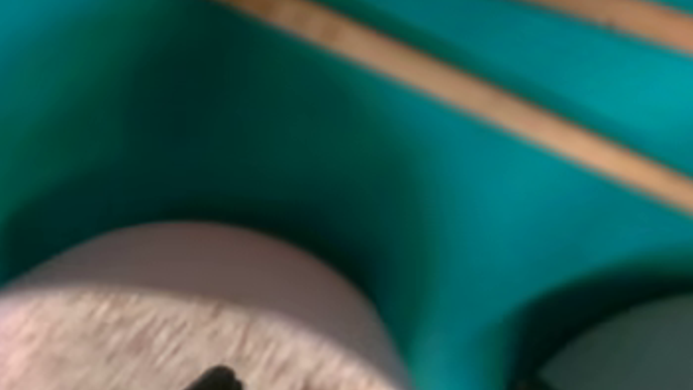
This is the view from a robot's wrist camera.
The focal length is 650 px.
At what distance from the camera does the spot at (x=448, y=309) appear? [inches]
Maybe 6.3 inches.

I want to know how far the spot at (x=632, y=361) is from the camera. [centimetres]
Approximately 14.0 centimetres.

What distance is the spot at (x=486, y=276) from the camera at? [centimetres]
I'd say 15.7 centimetres.

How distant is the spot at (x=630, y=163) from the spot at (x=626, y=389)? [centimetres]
~4.9 centimetres

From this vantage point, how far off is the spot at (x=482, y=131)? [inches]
Depth: 5.6 inches.

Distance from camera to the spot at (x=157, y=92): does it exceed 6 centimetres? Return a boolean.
True

